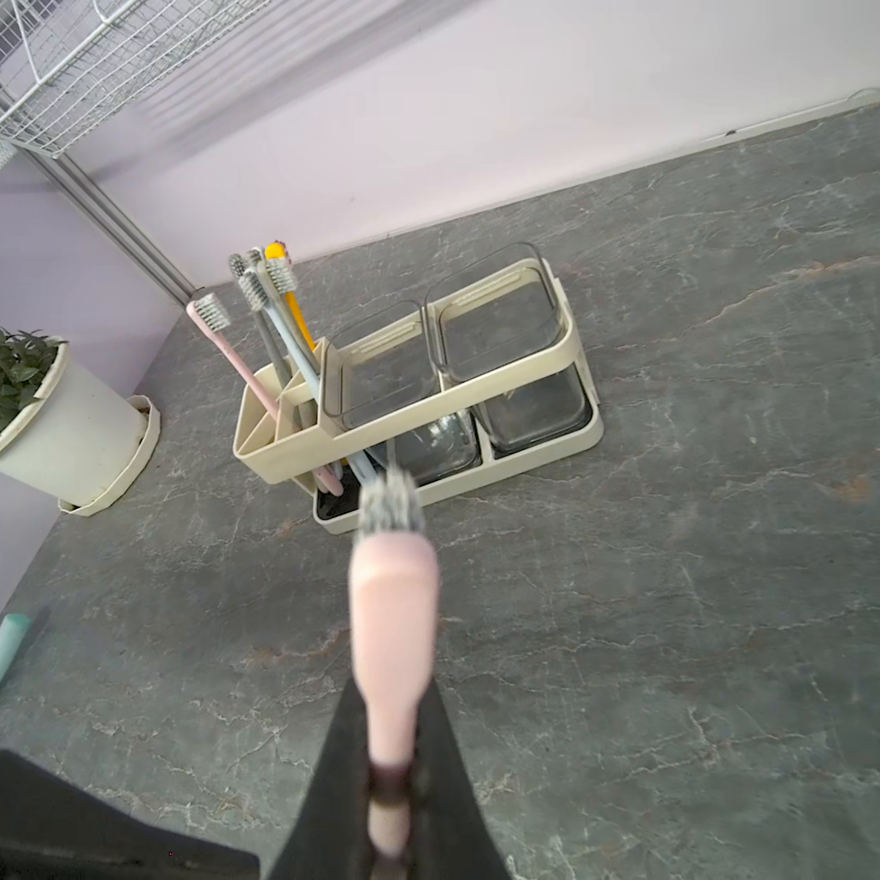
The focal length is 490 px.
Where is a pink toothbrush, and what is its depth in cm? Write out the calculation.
Position in the image: (395, 576)
Endpoints: (353, 668), (432, 668)
Apparent size = 432 - 353 = 79 px
Actual size: about 1.1 cm
Depth = focal length * actual size / apparent size = 490 * 1.1 / 79 = 6.8 cm
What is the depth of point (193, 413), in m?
0.62
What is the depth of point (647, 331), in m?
0.36
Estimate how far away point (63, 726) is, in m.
0.44
